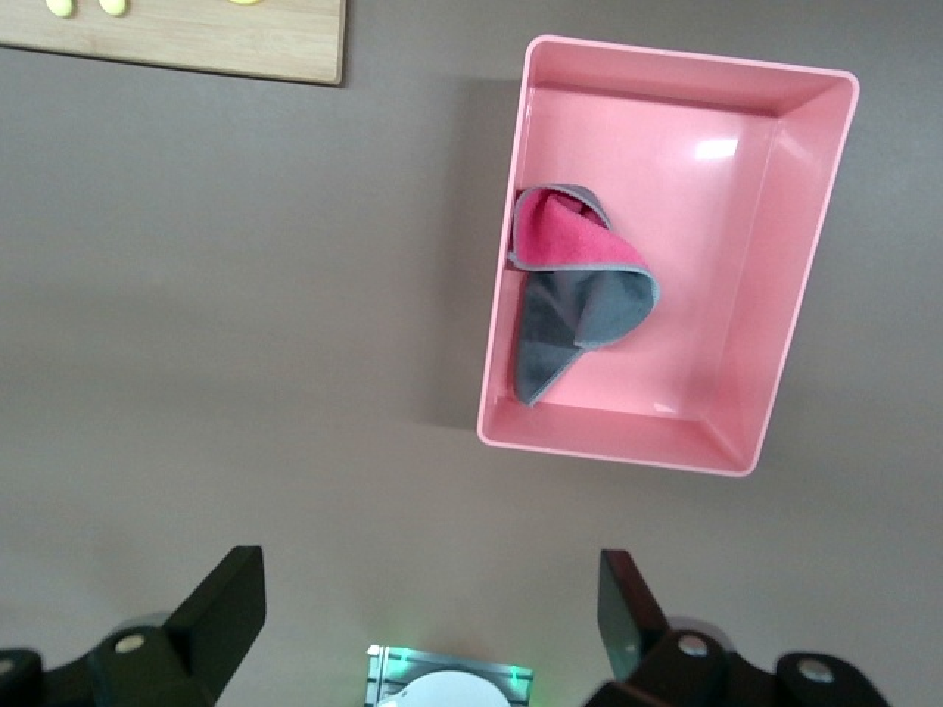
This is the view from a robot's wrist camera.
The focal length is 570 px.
Q: Do you have the cloth in sight? Answer yes or no.
A: Yes
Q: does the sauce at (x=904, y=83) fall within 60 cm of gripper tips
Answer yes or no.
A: Not in frame
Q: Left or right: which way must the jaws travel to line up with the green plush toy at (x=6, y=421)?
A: Not in this picture
